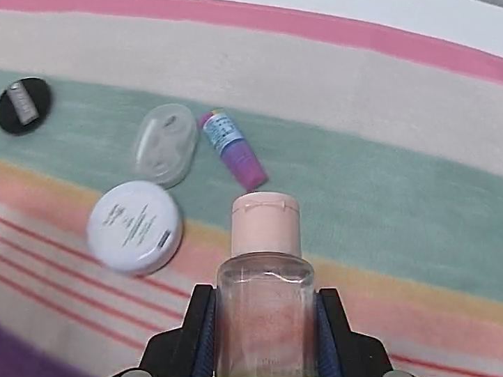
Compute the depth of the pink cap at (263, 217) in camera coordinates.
0.12m

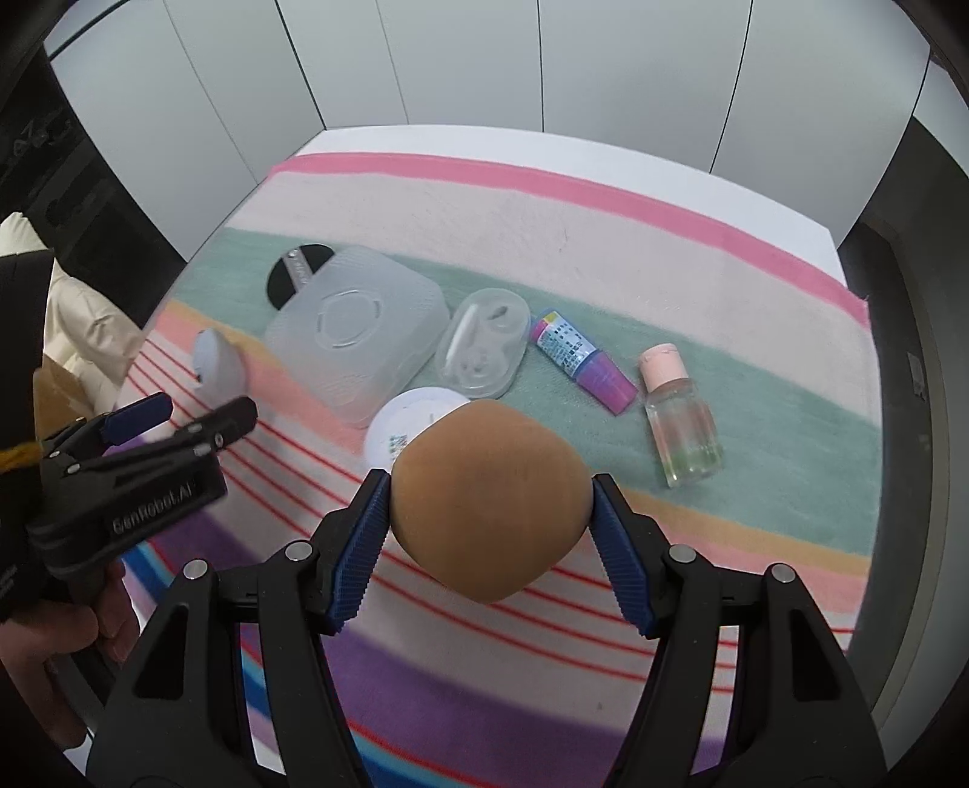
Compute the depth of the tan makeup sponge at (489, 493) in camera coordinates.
0.10m

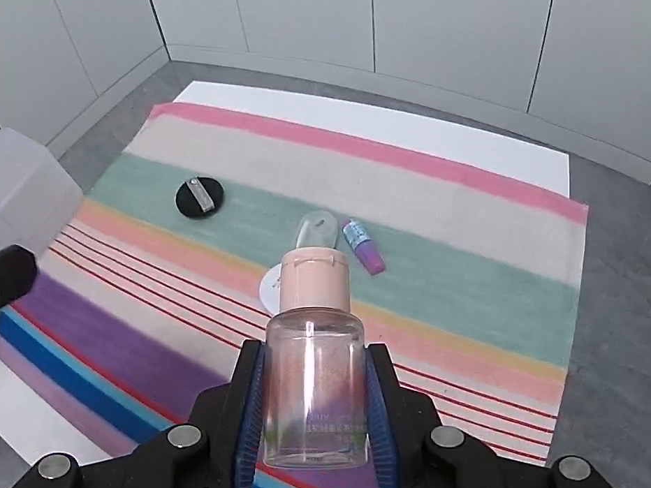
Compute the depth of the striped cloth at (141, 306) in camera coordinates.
0.39m

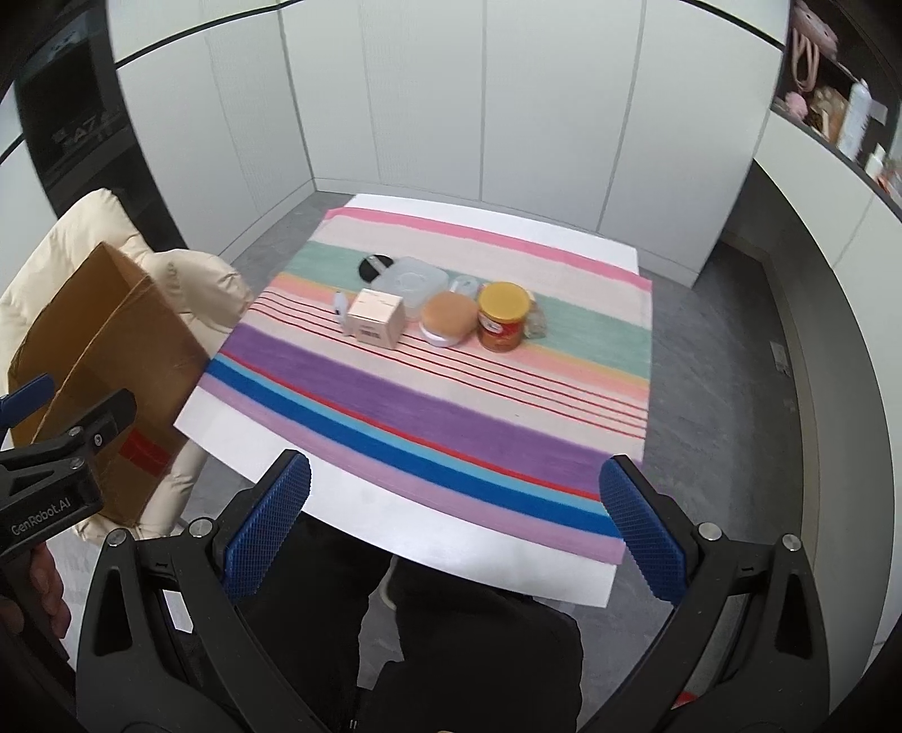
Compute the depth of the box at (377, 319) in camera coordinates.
0.37m

